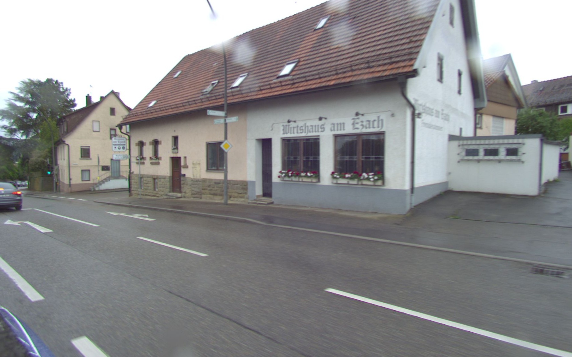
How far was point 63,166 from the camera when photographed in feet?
116

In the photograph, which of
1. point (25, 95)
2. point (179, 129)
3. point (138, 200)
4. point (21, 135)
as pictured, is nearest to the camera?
point (179, 129)

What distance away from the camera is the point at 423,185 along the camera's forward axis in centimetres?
1143

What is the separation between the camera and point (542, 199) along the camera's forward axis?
11.4 metres

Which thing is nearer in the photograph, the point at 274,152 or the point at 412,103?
the point at 412,103

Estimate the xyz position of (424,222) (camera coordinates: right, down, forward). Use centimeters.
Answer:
(391, 120, 918)

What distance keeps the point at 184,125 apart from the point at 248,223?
10.3 m

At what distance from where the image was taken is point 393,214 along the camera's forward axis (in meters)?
10.4

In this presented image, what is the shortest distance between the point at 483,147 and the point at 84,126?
36563 mm

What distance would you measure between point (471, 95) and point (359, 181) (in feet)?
33.1

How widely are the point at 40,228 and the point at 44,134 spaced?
4477 cm

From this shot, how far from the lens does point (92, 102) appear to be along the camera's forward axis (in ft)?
133

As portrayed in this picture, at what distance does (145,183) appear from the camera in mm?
21673

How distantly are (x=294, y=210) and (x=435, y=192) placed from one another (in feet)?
17.8

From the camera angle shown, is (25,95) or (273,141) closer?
(273,141)

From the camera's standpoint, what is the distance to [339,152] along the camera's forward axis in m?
12.2

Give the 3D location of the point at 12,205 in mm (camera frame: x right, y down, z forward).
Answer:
(-13343, 1254, 15292)

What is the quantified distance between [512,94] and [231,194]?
60.0 ft

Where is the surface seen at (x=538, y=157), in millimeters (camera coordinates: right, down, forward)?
(9281, -749, 11985)

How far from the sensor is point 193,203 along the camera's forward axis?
16299 millimetres

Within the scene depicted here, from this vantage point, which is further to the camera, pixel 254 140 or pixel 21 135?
pixel 21 135

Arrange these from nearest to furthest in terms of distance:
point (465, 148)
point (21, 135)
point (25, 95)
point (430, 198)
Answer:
1. point (430, 198)
2. point (465, 148)
3. point (21, 135)
4. point (25, 95)

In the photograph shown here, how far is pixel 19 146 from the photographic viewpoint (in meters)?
50.3
